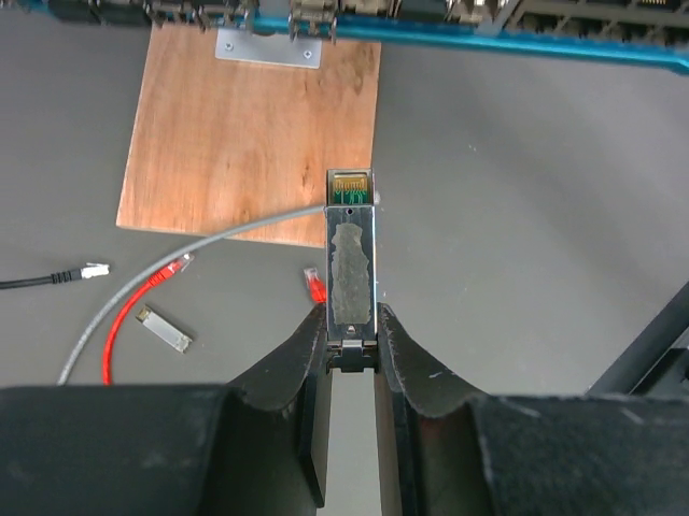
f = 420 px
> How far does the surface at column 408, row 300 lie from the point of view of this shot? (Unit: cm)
38.9
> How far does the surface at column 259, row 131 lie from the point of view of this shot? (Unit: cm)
39.1
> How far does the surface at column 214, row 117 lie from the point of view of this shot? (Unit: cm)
39.0
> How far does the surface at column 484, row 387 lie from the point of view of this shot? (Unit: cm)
38.3
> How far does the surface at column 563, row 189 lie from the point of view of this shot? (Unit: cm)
41.4
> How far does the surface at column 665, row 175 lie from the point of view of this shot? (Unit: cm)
42.3
